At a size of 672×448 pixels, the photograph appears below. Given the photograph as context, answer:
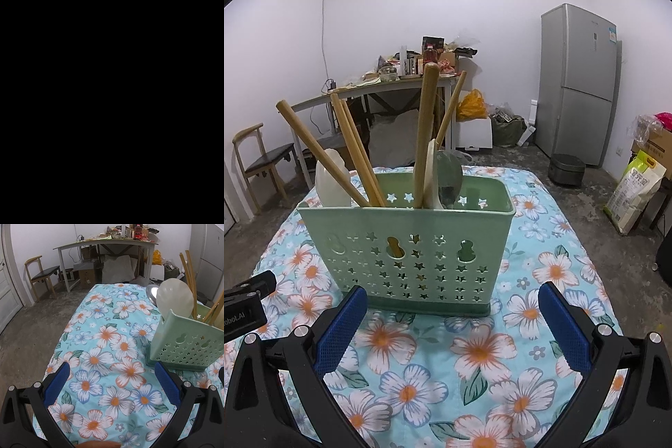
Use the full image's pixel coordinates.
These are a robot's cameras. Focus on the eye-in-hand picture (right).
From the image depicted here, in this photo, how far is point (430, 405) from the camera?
0.473ft

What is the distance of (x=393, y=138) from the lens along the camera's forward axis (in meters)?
1.513

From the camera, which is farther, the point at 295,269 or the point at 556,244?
the point at 556,244

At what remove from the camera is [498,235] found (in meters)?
0.155

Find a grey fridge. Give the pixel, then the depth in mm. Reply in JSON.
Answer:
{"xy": [579, 83], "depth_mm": 1270}

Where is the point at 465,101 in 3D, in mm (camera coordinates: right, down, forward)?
(171, -1180, 1805)

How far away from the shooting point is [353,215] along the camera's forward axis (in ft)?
0.500

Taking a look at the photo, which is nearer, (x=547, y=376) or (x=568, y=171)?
(x=547, y=376)

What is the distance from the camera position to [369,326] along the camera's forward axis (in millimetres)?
206

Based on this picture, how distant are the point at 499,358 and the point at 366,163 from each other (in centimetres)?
23.6

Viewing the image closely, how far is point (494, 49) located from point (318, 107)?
1.858 metres

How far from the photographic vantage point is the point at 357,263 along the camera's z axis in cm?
18.8

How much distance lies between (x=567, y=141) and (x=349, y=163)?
73.57 inches

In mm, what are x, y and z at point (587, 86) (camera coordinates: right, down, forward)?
(1226, -1225, 1273)

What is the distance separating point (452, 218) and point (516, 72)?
7.856ft

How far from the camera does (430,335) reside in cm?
20.2

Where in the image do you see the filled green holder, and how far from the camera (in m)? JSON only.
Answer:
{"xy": [415, 255], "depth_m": 0.175}

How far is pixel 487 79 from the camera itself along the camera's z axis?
1851mm

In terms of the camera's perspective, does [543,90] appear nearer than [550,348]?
No
